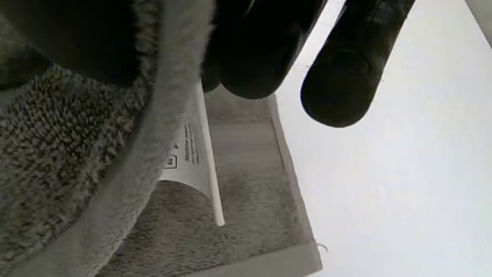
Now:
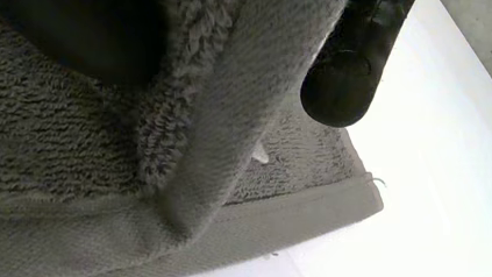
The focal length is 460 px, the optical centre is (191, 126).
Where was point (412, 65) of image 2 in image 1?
[409, 122]
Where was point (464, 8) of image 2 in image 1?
out of view
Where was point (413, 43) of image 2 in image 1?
[421, 97]
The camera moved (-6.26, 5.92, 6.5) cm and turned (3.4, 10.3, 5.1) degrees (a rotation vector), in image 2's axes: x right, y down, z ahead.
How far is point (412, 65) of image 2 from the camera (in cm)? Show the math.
In image 1: (409, 122)
Lens distortion: small
With the camera's turn undone = (409, 122) rotated by (-3.4, -10.3, -5.1) degrees = (315, 134)
Disparity in x = 315 - 412 = -97 px
Pixels from centre = 315 - 191 = 124 px
Depth = (focal length × move right - pixels from centre × move ahead) / disparity = (460 × (-6.26) - 124 × 6.5) / (-97) = (-2879.6 - 806) / (-97) = -3685.6 / (-97) = 38.0 cm
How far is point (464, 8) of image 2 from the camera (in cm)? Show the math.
In image 1: out of view, so can't triangulate
Depth ≈ 59.0 cm
